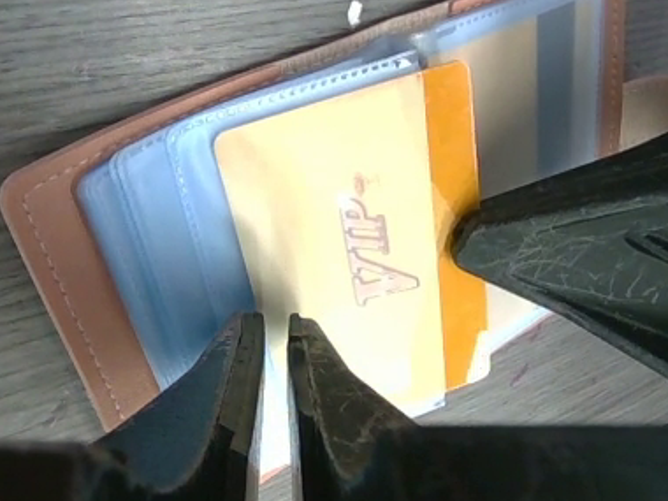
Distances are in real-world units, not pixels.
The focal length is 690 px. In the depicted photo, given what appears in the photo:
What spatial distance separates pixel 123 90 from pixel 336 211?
1.97 inches

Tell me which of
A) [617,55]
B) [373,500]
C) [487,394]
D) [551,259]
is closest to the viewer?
[373,500]

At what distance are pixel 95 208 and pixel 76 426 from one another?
0.05m

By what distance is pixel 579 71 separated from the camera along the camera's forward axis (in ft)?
0.61

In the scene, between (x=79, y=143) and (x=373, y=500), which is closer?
(x=373, y=500)

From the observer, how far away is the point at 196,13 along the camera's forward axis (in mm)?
124

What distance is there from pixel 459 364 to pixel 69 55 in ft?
0.39

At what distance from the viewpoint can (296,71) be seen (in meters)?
0.14

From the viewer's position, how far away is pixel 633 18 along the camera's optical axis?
7.56 inches

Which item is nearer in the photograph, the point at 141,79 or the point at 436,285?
the point at 141,79

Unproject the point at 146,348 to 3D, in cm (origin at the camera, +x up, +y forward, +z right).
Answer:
(-2.0, 14.0, -3.9)

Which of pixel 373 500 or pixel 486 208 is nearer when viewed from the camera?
pixel 373 500

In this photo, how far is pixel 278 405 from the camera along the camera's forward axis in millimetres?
164

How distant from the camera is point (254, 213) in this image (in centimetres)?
13.9

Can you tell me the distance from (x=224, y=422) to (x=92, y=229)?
0.06m

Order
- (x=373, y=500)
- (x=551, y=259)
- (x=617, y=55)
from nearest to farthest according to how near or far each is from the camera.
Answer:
(x=373, y=500)
(x=551, y=259)
(x=617, y=55)

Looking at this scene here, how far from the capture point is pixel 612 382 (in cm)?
27.3

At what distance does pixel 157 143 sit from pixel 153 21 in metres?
0.02

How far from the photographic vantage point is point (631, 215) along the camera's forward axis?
0.14 m

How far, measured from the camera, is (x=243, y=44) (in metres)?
0.13

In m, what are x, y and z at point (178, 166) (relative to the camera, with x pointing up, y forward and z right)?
(0.016, 0.127, -0.029)

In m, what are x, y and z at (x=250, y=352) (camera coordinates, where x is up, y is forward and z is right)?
(-0.017, 0.116, -0.014)
